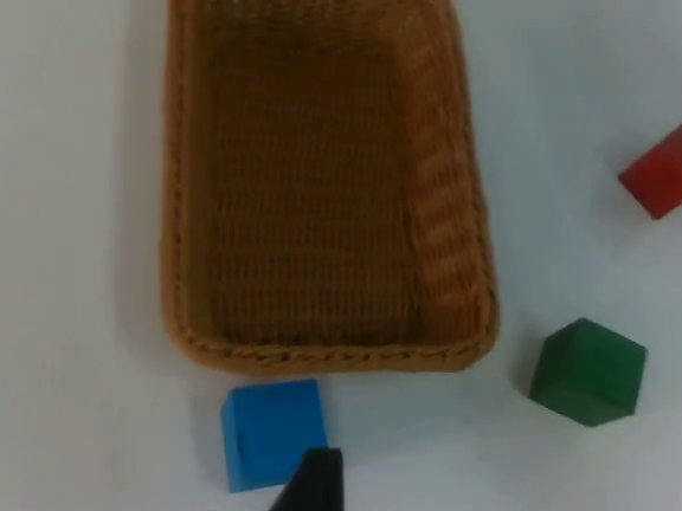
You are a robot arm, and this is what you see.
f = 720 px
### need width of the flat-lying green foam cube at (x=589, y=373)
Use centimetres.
6.9cm.

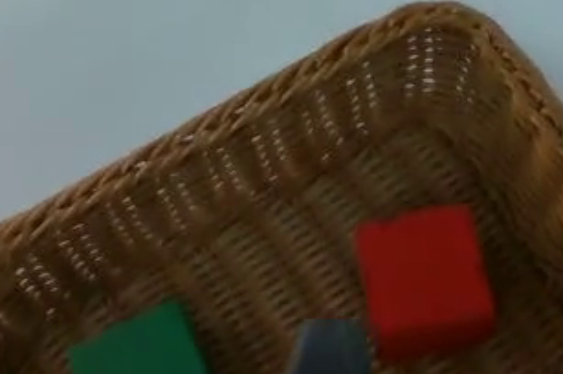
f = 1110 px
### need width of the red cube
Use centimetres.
4.8cm.

